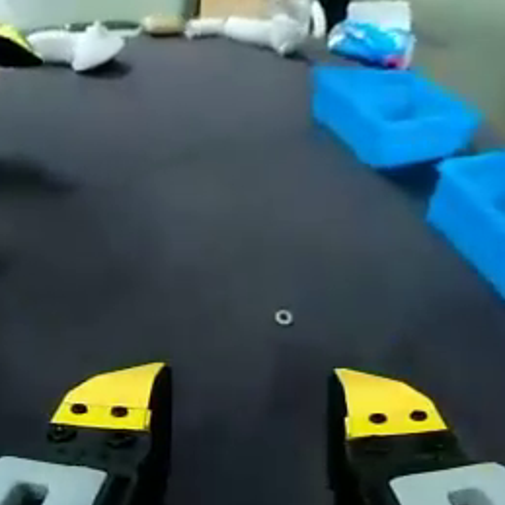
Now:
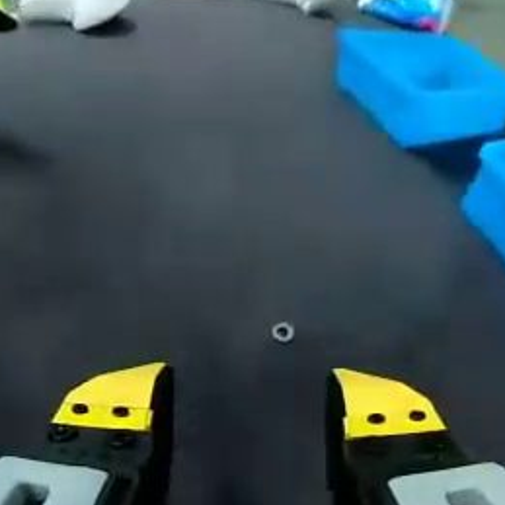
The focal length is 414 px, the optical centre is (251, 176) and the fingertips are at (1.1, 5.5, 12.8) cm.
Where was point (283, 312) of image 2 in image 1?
[280, 306]
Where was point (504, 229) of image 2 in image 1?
[464, 233]
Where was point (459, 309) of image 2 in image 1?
[433, 303]
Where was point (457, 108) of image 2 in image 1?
[420, 134]
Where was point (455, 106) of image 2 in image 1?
[418, 132]
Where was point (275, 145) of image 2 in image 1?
[263, 171]
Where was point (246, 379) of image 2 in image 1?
[244, 378]
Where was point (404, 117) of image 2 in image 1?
[373, 144]
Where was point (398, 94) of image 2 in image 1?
[367, 124]
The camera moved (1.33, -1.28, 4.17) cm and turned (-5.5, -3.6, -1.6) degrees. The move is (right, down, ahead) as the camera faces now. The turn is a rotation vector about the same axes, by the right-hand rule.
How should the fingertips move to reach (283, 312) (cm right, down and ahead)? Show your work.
Match in image 1: (280, 306)
Lens distortion: small
Without the rotation = (280, 306) rotated by (5.5, 3.6, 1.6) degrees = (302, 265)
Disparity in y = 265 − 312 = -47 px
Pixels from centre = 265 − 176 = 89 px
Depth = (focal length × move down − pixels from centre × move ahead) ÷ disparity = (414 × (-1.28) − 89 × 4.17) ÷ (-47) = (-529.92 − 371.13) ÷ (-47) = -901.05 ÷ (-47) = 19.2 cm
Right of the camera ≈ 1.5 cm
Down from the camera ≈ 6.6 cm
Offset = (right, down, depth) − fingertips = (1.5, 6.6, 19.2) − (1.1, 5.5, 12.8) = (0.4, 1.1, 6.4) cm
Between the fingers? no
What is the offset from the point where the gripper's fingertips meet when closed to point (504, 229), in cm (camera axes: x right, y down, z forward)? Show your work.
Match in image 1: (464, 233)
Lens distortion: significant, but it mostly cancels in the depth
Without the rotation = (464, 233) rotated by (5.5, 3.6, 1.6) degrees = (495, 201)
Disparity in y = 201 − 229 = -28 px
Pixels from centre = 201 − 176 = 25 px
Depth = (focal length × move down − pixels from centre × move ahead) ÷ disparity = (414 × (-1.28) − 25 × 4.17) ÷ (-28) = (-529.92 − 104.25) ÷ (-28) = -634.17 ÷ (-28) = 22.6 cm
Right of the camera ≈ 16.0 cm
Down from the camera ≈ 3.3 cm
Offset = (right, down, depth) − fingertips = (16.0, 3.3, 22.6) − (1.1, 5.5, 12.8) = (14.9, -2.2, 9.8) cm
Between the fingers? no
